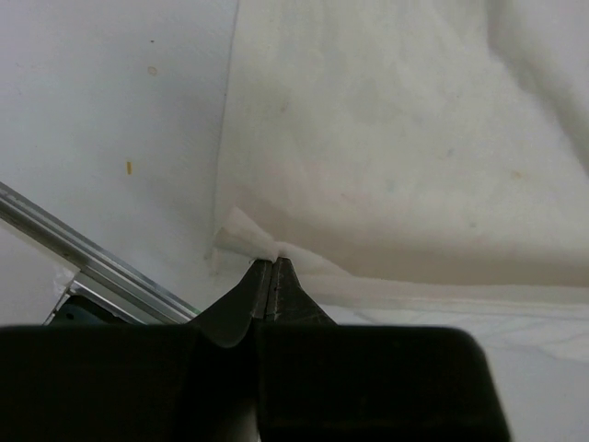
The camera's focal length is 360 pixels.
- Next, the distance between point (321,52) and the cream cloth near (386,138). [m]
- 0.057 m
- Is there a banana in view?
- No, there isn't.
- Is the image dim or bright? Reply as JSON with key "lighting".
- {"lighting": "dim"}
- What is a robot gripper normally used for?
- Grasping and moving objects
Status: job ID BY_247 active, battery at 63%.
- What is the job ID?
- The job ID is BY_247.
